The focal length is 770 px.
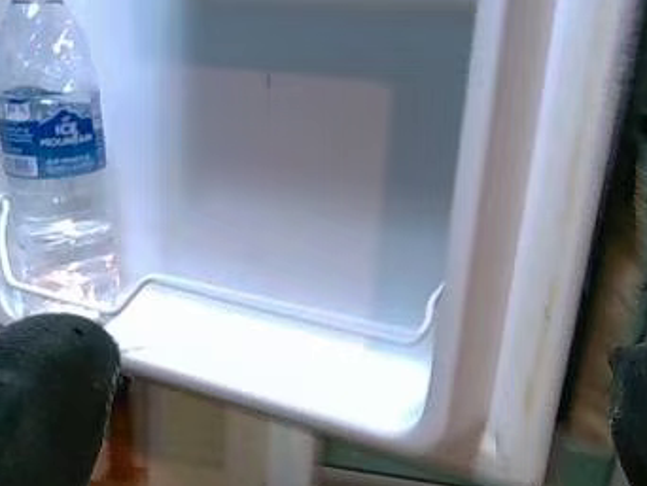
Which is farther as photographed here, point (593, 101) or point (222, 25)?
point (222, 25)

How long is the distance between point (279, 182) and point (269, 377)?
0.434 feet

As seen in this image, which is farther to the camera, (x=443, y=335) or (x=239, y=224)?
(x=239, y=224)

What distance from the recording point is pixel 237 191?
1.666ft

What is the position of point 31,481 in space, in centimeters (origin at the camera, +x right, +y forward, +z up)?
(-2.8, 7.1, -2.3)

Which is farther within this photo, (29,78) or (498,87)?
(29,78)

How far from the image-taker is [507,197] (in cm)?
36.0

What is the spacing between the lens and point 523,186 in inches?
14.19

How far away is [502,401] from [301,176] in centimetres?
19.2

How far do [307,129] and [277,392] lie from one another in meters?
0.165

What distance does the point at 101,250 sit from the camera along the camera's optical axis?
0.508m

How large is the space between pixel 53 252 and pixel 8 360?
1.487 ft

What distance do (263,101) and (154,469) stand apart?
46.4 centimetres

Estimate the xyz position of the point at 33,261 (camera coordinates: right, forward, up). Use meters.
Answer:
(-0.195, 0.510, -0.013)

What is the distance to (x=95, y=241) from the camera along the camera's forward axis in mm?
505

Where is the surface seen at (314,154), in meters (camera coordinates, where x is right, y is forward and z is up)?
(-0.005, 0.483, 0.055)

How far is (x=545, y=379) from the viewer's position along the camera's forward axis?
1.220ft

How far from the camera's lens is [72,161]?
1.540 ft

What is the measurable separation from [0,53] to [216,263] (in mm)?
191

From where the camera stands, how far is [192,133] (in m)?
0.500

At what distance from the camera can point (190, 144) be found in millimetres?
503
